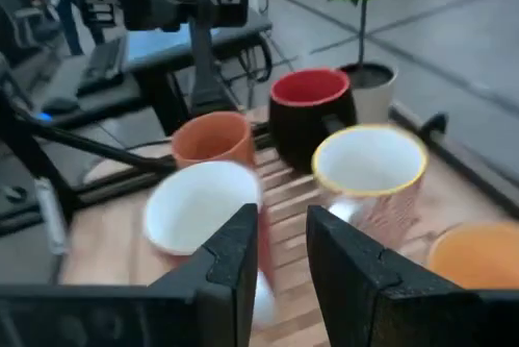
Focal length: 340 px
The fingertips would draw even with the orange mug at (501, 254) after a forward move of eight centimetres.
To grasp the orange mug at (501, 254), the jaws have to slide right.
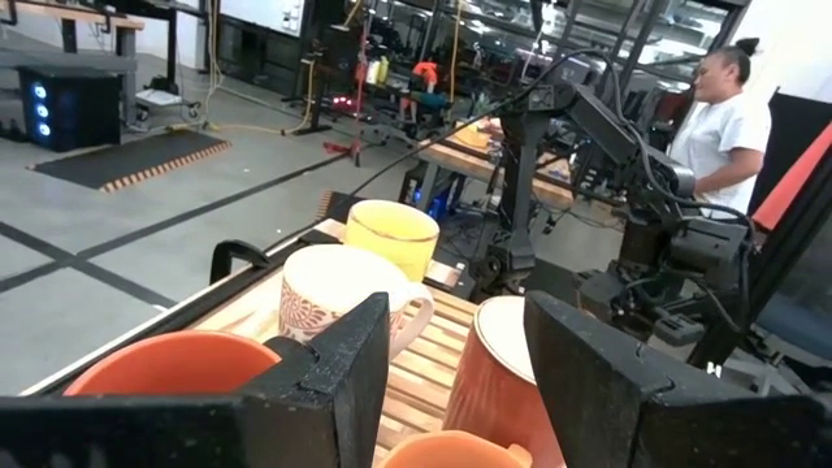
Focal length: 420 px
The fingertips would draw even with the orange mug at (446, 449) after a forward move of six centimetres.
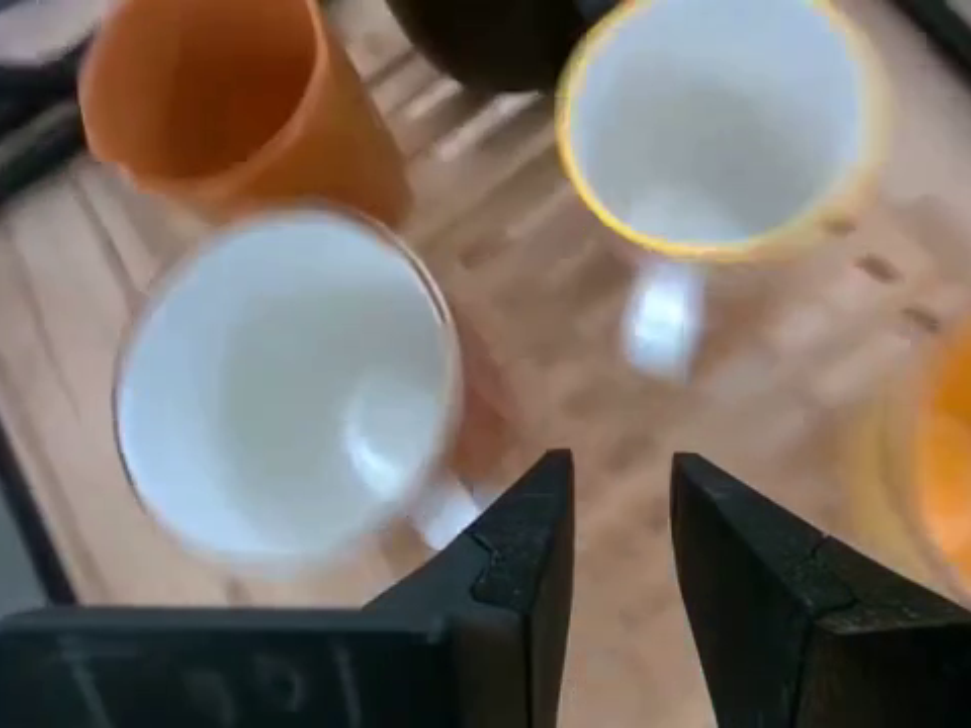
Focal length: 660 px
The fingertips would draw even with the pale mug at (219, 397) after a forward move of seven centimetres.
